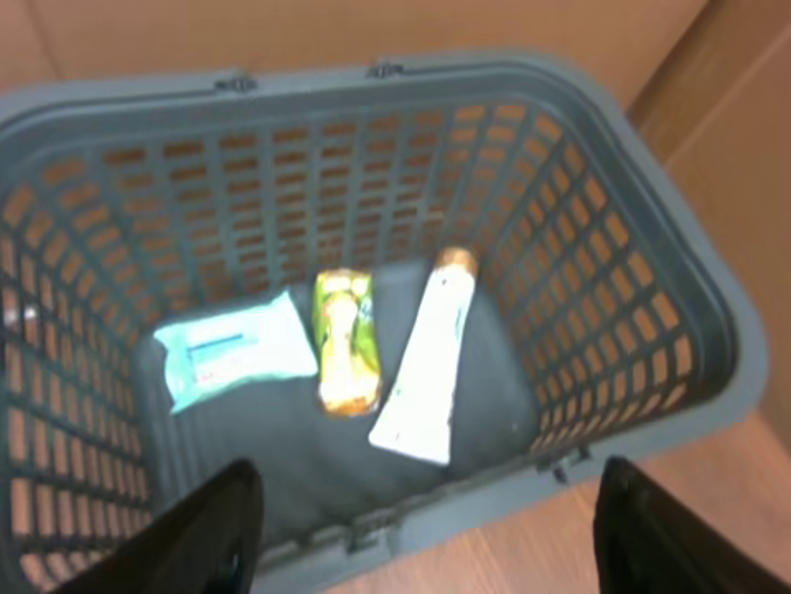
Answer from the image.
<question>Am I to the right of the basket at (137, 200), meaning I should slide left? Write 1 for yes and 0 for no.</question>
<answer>1</answer>
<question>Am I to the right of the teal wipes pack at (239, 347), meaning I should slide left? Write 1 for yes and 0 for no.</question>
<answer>1</answer>
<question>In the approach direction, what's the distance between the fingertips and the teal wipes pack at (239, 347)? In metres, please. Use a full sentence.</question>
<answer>The teal wipes pack at (239, 347) lies ahead of the gripper tips, along the gripper axis, by 0.344 m.</answer>
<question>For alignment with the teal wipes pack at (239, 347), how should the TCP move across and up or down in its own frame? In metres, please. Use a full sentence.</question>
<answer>In the tool frame, pointing the fingers straight at the teal wipes pack at (239, 347) calls for a shift of 0.162 m left and 0.180 m down.</answer>
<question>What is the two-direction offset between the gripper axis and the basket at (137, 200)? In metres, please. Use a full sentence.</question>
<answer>Aligning the claw with the basket at (137, 200) in the gripper frame takes 0.198 m left and 0.031 m down.</answer>
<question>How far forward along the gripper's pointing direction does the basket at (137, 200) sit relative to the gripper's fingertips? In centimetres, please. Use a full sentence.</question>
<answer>The axial distance from the jaws to the basket at (137, 200) is 29.6 cm.</answer>
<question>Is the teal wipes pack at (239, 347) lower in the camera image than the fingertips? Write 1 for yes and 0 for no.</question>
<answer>0.</answer>
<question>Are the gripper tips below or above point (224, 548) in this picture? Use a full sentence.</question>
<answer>In the picture, the gripper tips are above point (224, 548).</answer>
